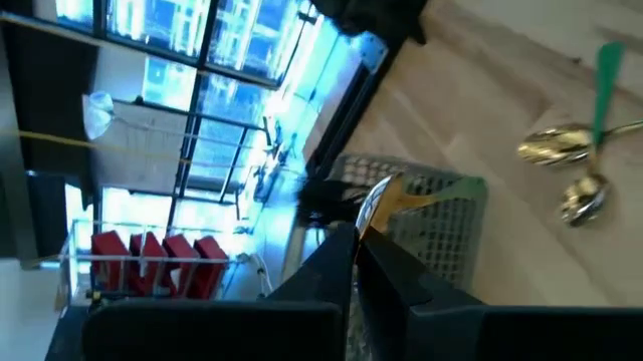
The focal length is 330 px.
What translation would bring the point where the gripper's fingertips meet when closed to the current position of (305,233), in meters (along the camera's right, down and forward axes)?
(-0.032, 0.038, 0.270)

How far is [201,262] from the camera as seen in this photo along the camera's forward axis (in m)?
3.539

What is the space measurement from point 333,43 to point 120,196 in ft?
8.748

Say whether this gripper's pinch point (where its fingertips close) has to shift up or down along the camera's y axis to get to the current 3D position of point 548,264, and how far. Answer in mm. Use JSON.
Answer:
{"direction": "down", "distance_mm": 59}

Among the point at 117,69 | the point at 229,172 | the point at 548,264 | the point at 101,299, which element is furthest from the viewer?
the point at 229,172

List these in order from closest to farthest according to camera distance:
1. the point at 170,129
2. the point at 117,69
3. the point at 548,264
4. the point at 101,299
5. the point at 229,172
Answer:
the point at 548,264, the point at 101,299, the point at 117,69, the point at 170,129, the point at 229,172

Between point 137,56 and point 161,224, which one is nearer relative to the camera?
point 137,56

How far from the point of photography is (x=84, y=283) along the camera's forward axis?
10.796 ft

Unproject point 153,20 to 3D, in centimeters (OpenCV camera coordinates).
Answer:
(-142.1, -135.8, 267.1)

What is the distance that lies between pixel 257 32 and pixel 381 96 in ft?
9.133

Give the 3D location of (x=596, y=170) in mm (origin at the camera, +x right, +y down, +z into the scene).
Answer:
(243, -12, 288)

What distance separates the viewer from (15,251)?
3.346 meters

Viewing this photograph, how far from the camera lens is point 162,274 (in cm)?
343.3

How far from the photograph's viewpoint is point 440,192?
1.146 ft

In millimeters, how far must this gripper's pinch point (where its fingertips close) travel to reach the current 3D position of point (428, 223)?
252

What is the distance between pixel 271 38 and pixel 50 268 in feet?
11.424

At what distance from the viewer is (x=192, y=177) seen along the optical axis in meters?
3.549

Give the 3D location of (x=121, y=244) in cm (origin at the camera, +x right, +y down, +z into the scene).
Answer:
(-211.2, 62.7, 334.8)

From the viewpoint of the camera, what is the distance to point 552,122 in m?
0.328

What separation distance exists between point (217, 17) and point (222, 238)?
2349 millimetres

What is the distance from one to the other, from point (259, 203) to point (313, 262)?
353.8 cm

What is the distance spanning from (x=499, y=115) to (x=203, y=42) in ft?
10.018

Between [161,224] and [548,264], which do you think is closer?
[548,264]

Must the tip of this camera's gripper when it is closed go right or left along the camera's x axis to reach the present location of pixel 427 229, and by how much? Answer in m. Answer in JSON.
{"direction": "right", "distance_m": 0.098}

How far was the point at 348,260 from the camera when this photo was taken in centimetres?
7.5

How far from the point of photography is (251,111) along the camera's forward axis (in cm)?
338.4

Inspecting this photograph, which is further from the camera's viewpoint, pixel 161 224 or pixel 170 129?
pixel 161 224
